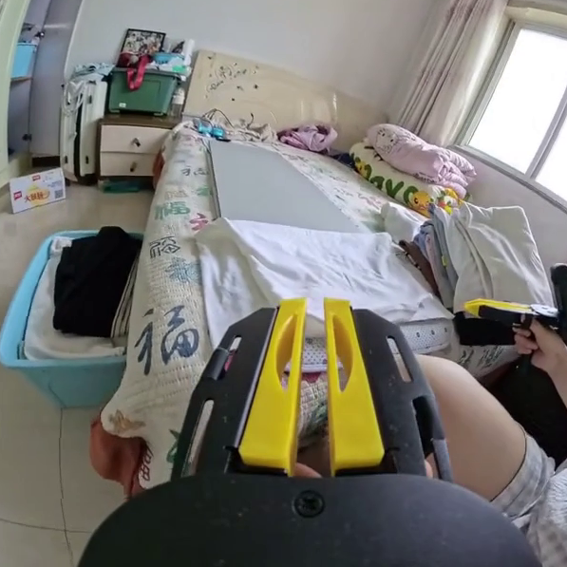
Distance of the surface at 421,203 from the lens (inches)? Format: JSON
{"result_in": 56.7}
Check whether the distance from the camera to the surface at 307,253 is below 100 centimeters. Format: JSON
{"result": true}
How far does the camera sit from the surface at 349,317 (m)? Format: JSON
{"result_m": 0.105}
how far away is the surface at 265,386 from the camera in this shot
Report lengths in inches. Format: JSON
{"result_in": 3.1}
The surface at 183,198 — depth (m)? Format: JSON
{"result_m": 0.724}
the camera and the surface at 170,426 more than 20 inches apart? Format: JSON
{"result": false}
